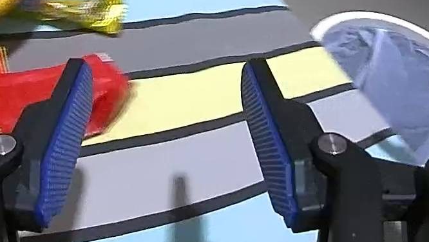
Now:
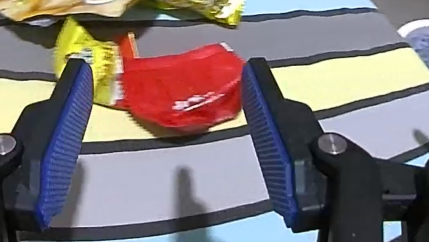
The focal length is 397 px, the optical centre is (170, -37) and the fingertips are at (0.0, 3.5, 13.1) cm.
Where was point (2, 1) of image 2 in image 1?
out of view
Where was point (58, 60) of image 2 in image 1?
out of view
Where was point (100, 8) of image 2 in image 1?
out of view
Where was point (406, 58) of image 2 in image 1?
[312, 59]
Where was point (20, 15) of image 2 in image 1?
out of view
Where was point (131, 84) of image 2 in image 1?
out of view
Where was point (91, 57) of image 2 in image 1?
out of view
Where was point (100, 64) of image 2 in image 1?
out of view
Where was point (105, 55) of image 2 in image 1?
out of view
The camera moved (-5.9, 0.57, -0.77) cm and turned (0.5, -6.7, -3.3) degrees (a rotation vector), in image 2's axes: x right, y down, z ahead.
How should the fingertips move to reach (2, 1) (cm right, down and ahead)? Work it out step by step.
Match in image 1: out of view, so can't triangulate
Depth: about 26.1 cm
Right of the camera: about -11.8 cm
Down from the camera: about 2.7 cm
From the fingertips = (right, down, depth) - fingertips = (-11.8, 2.7, 26.1) - (0.0, 3.5, 13.1) = (-11.8, -0.8, 13.0) cm
Is that point where the fingertips would close? no
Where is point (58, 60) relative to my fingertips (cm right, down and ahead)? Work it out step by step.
Match in image 1: out of view, so can't triangulate
Depth: about 20.9 cm
Right of the camera: about -6.2 cm
Down from the camera: about 5.4 cm
From the fingertips = (right, down, depth) - fingertips = (-6.2, 5.4, 20.9) - (0.0, 3.5, 13.1) = (-6.2, 1.9, 7.8) cm
Is that point where the fingertips would close? no
